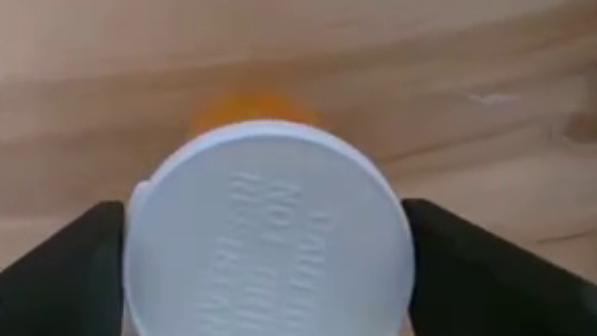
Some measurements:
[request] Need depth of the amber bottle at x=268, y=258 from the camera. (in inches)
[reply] The distance between the lens and the amber bottle at x=268, y=258 is 3.8 in.
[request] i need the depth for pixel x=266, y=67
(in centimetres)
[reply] From the viewpoint of this photo, pixel x=266, y=67 is 16.1 cm away.
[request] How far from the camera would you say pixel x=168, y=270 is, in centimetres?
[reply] From where the picture was taken, pixel x=168, y=270 is about 9.5 cm away.
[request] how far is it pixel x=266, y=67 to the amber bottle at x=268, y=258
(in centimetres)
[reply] The distance separating pixel x=266, y=67 and the amber bottle at x=268, y=258 is roughly 7.5 cm.
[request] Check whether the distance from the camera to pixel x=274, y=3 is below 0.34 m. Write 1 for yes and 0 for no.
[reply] 1
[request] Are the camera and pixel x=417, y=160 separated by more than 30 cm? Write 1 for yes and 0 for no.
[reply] 0
